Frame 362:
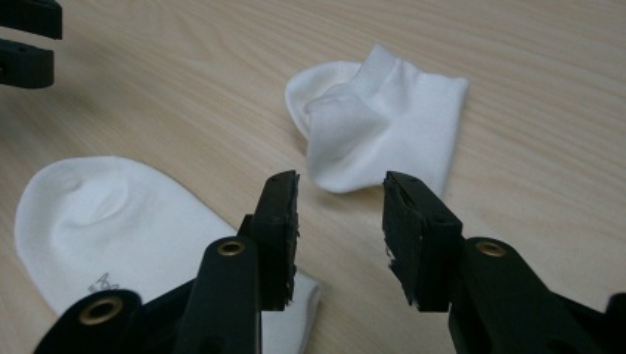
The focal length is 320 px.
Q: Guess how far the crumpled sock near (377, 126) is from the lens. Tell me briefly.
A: About 0.17 m from the camera.
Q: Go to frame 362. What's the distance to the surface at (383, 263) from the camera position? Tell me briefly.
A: That's 0.15 m.
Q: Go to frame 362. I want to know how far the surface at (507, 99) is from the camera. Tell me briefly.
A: 0.19 m.
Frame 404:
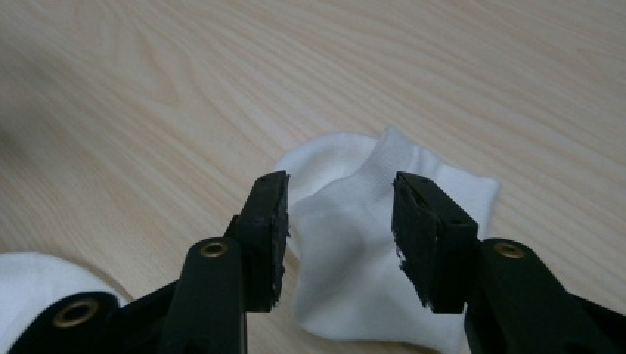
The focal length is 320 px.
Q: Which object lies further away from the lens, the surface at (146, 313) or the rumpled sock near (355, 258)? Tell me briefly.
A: the rumpled sock near (355, 258)
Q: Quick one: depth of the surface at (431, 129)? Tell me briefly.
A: That's 0.18 m.
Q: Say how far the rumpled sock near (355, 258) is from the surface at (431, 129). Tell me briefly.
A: roughly 0.09 m
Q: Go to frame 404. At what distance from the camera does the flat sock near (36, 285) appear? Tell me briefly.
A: I'd say 0.14 m.
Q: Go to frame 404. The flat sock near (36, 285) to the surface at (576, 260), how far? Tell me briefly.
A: roughly 0.24 m
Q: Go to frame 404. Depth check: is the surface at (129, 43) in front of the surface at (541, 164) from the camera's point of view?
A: no
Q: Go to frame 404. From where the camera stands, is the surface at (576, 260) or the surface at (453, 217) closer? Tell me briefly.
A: Pretty sure it's the surface at (453, 217).
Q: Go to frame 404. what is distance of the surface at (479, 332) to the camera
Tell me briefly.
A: I'd estimate 0.06 m.
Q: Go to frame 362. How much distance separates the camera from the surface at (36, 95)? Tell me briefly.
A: 0.23 m.
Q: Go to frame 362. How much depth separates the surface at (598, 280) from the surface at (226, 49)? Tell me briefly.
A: Approximately 0.10 m.
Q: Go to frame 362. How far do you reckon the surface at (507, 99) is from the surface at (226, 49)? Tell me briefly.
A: I get 0.19 m.
